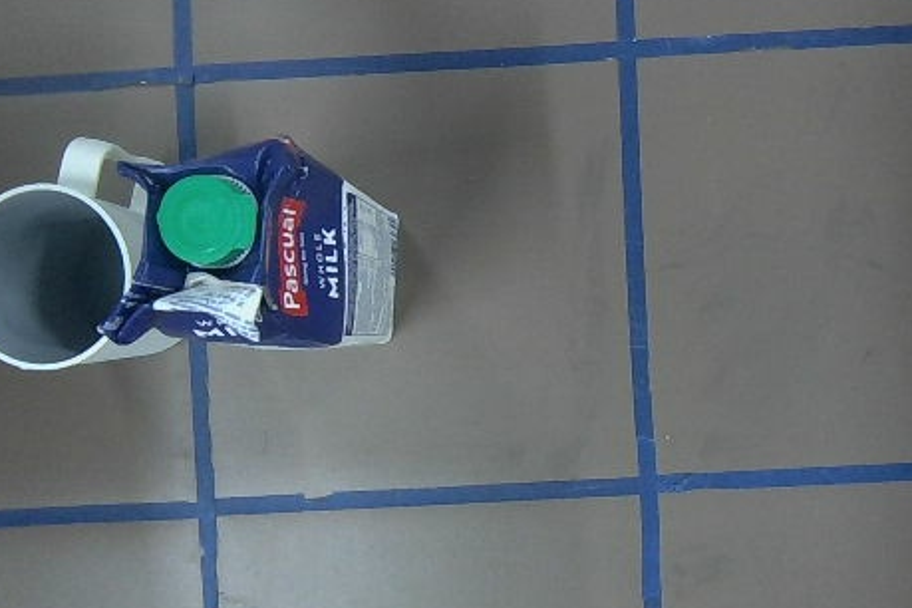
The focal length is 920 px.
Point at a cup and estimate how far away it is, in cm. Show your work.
Pixel: (38, 279)
Edge pixels: (44, 182), (70, 365)
Apparent size = sqrt((70 - 44)^2 + (365 - 182)^2) = 185 px
Real size ≈ 9.0 cm
Depth = focal length * real size / apparent size = 920 * 9.0 / 185 = 44.8 cm
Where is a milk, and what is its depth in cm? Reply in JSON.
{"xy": [261, 255], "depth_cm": 31.6}
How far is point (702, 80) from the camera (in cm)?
50.0
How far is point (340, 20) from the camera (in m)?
0.501
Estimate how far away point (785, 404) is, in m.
0.506
